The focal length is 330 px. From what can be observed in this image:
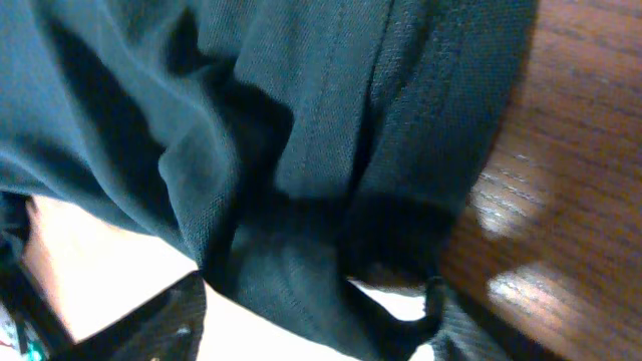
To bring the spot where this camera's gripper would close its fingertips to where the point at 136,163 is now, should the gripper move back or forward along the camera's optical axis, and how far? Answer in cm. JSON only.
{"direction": "forward", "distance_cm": 4.9}

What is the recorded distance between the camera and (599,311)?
7.3 cm

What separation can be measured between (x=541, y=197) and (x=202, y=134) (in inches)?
4.15

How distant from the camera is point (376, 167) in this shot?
89 millimetres

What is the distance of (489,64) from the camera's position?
73 mm

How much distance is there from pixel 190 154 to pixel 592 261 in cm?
12.0

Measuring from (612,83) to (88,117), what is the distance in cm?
18.3

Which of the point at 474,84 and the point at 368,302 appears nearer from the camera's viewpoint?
the point at 474,84

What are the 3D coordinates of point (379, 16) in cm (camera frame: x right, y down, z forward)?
(1.5, -4.0, 8.0)

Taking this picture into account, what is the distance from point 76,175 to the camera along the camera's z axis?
0.630 feet

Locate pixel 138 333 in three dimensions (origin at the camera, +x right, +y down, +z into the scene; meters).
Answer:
(-0.033, 0.029, 0.060)

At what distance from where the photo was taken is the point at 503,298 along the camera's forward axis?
3.32 inches

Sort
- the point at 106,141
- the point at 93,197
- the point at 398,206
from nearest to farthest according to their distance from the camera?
1. the point at 398,206
2. the point at 106,141
3. the point at 93,197

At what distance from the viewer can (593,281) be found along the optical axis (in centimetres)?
7.3

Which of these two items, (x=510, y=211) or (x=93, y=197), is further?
(x=93, y=197)

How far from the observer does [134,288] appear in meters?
0.210

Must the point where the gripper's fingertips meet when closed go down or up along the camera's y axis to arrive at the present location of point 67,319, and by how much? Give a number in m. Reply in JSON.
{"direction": "down", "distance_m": 0.103}

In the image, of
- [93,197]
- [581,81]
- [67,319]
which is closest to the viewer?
[581,81]

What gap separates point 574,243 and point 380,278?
0.166 feet

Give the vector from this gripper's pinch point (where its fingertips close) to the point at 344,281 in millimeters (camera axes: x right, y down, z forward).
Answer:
(8, -5, 1)

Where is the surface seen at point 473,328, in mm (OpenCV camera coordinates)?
(32, 31, 67)

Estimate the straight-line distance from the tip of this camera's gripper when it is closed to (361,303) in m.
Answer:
0.013

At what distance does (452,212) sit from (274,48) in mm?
69

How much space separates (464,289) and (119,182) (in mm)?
139

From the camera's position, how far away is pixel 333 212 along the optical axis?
0.328 ft

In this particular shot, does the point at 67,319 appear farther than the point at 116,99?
Yes

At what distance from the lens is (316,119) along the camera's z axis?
0.094m
